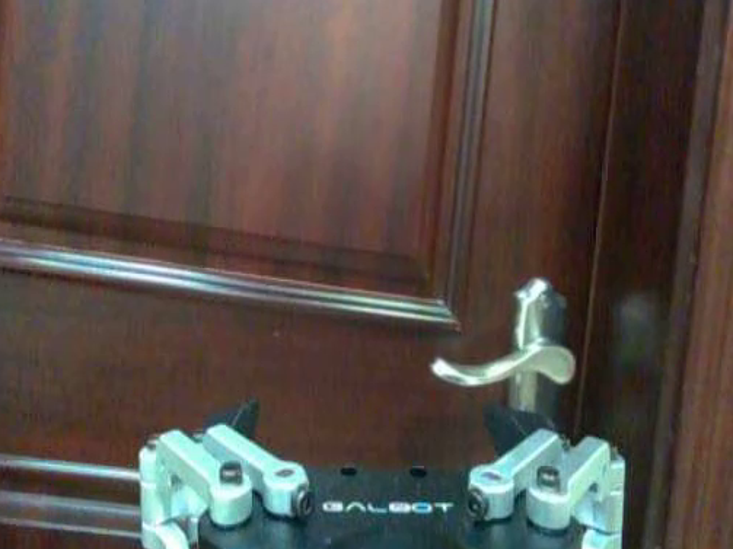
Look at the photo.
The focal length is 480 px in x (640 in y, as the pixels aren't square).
* **viewer distance to the point at (2, 481) (metres):** 0.394
* **camera range to the point at (724, 175) (metres):** 0.325
* **distance the point at (586, 131) to the point at (535, 380) (metres):** 0.171
* **sensor-to-point at (314, 107) distance (metres):** 0.403
* **camera depth of the point at (535, 380) (metres):** 0.413
